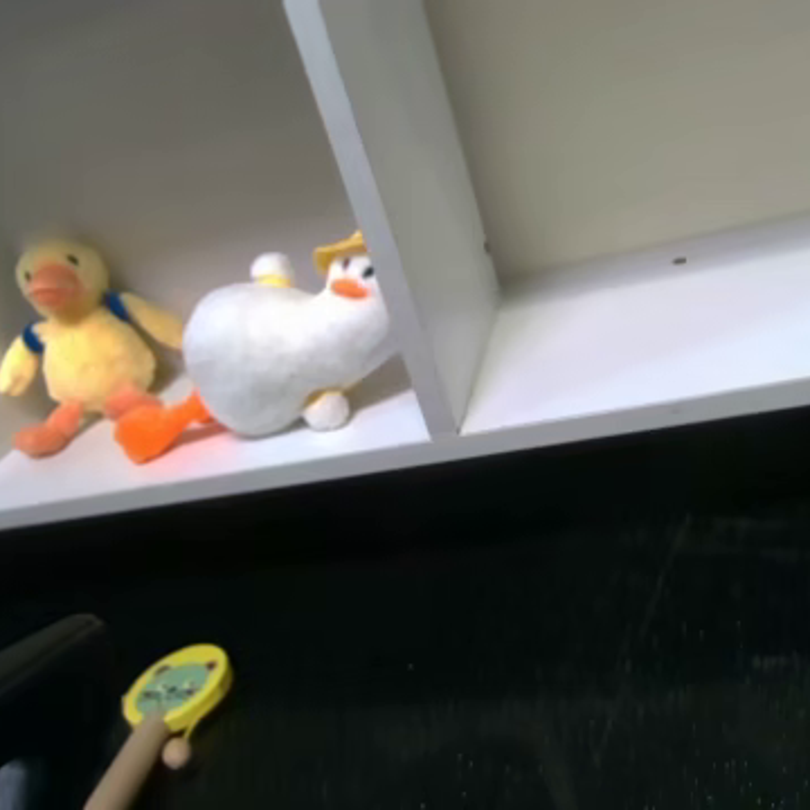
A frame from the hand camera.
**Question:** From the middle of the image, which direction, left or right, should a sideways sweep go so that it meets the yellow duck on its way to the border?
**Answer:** Left

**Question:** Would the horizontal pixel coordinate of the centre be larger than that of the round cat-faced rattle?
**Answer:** Yes

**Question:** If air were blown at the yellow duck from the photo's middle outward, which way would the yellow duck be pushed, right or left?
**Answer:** Left

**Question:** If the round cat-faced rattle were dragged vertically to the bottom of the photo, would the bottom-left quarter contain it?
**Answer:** Yes

